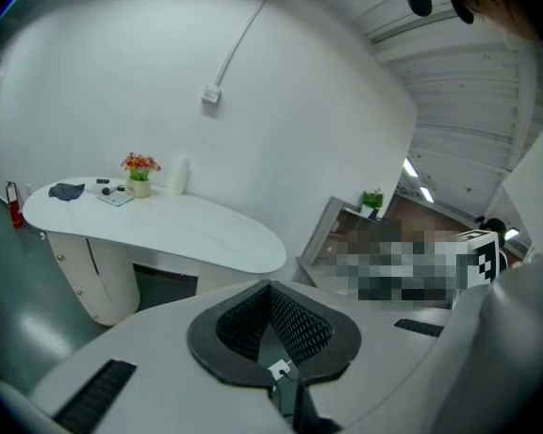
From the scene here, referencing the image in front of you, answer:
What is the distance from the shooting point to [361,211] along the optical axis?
45.40 inches

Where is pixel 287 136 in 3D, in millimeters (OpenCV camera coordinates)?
(98, -492, 802)

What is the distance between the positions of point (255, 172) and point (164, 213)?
21.51 inches

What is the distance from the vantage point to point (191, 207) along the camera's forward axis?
64.1cm

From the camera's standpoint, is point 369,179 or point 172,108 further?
point 369,179

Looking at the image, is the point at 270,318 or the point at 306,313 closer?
the point at 306,313

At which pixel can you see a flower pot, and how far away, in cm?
[139,174], 47.9 cm

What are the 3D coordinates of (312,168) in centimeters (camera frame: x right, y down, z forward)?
(28.6, -33.2, 93.9)

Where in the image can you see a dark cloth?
[66, 192]

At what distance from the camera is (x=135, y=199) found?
48.2 centimetres

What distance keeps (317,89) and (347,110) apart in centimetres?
28.7

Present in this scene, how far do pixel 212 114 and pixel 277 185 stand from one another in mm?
577

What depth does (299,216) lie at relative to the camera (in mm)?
1060

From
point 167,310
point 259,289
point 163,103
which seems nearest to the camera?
point 167,310

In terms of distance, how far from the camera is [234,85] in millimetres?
595

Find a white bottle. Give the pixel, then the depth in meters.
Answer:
(179, 176), 0.668 meters

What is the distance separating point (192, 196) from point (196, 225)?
330 millimetres

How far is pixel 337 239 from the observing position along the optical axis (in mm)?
1266

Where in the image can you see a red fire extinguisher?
[12, 205]

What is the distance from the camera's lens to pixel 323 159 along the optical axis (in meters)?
0.935

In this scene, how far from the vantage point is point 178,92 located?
0.522m
